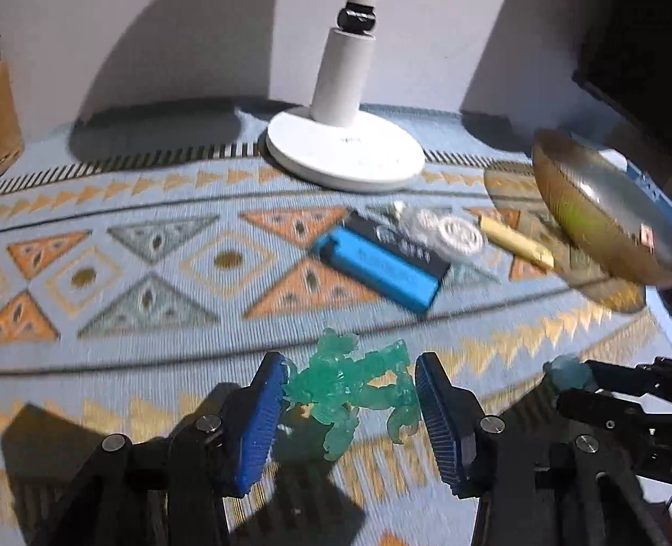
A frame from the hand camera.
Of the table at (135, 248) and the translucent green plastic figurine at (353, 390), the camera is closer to the translucent green plastic figurine.
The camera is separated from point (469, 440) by 73 millimetres.
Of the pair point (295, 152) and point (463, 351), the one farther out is point (295, 152).
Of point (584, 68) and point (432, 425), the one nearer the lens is point (432, 425).
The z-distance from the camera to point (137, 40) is 242 millimetres.
